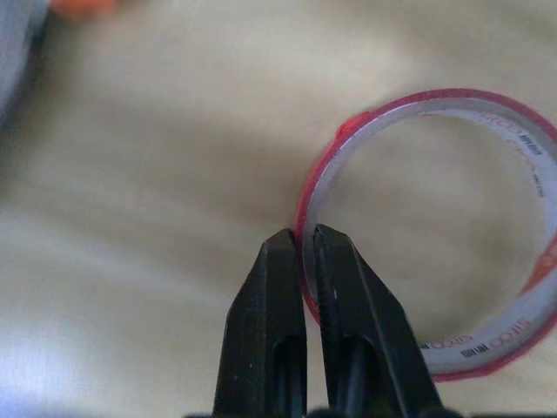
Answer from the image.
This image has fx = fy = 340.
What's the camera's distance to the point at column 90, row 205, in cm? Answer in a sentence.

The distance between the lens and the point at column 90, row 205 is 10.5 centimeters.

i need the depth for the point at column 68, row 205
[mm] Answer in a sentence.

Relative to the camera, the point at column 68, row 205 sits at a depth of 105 millimeters.

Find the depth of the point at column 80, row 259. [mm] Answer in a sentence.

The camera is separated from the point at column 80, row 259 by 108 millimeters.

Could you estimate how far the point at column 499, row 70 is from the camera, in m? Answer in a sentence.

In this image, the depth of the point at column 499, row 70 is roughly 0.108 meters.

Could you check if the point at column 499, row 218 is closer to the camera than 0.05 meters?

no

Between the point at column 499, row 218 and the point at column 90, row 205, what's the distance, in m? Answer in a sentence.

Between the point at column 499, row 218 and the point at column 90, row 205, the distance is 0.131 meters.

